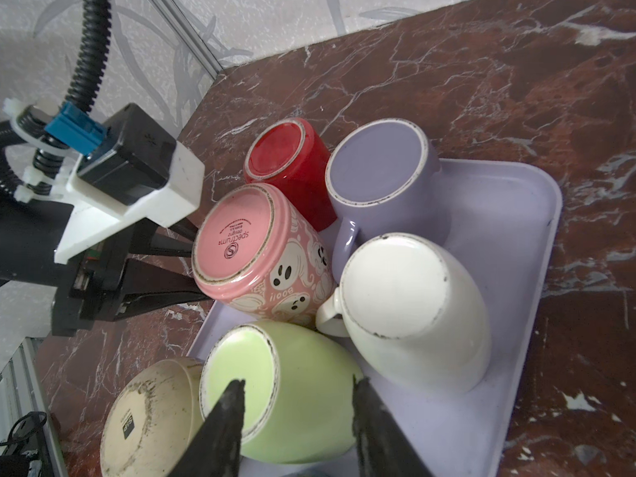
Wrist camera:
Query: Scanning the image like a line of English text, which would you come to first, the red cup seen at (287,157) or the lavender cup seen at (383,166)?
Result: The red cup.
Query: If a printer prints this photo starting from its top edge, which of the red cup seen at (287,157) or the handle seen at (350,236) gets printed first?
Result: The red cup.
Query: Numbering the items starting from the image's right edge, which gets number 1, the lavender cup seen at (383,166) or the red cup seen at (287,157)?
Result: The lavender cup.
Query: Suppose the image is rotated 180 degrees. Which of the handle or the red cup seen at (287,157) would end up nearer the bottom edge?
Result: The red cup.
